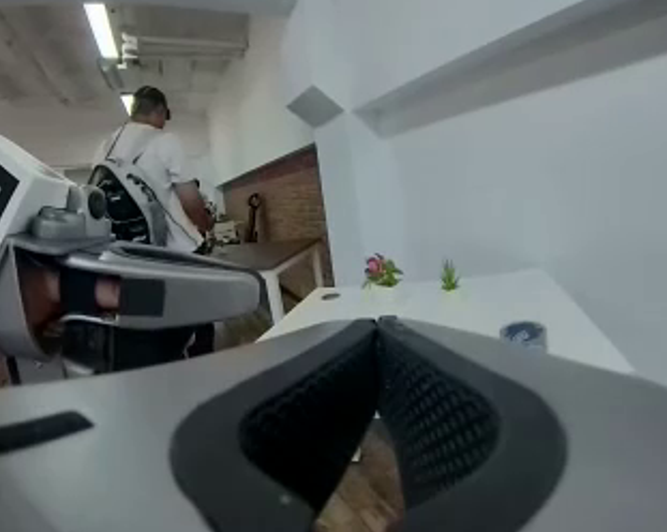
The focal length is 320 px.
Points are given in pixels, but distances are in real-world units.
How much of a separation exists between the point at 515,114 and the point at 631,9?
0.458m

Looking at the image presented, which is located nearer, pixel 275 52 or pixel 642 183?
pixel 642 183

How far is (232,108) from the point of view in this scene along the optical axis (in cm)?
390.9

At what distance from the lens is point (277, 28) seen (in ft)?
7.150

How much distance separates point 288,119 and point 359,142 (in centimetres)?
114.0

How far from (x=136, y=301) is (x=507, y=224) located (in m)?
1.094

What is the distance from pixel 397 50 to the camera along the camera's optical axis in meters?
1.002

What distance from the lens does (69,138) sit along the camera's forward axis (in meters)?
4.655

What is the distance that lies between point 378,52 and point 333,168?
653mm

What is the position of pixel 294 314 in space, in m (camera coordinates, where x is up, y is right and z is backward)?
(-0.145, -0.115, -1.009)

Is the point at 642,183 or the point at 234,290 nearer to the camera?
the point at 234,290

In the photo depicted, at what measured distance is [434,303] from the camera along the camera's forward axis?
2.953 ft

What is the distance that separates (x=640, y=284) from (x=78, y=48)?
5.665 m

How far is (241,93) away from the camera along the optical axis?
3.412m

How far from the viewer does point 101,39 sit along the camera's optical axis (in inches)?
92.58

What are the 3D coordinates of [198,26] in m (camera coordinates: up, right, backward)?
(2.528, -1.617, -2.858)

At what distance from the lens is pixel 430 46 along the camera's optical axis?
0.867 metres

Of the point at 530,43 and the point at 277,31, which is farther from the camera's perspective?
the point at 277,31

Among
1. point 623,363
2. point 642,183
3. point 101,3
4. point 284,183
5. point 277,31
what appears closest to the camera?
point 623,363

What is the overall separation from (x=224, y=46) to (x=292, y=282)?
2.660 meters

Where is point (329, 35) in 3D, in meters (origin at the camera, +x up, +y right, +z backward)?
(1.102, -0.046, -1.308)

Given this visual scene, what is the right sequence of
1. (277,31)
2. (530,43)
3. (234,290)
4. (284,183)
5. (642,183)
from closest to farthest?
(234,290) → (642,183) → (530,43) → (277,31) → (284,183)

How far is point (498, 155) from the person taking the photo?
0.943 metres
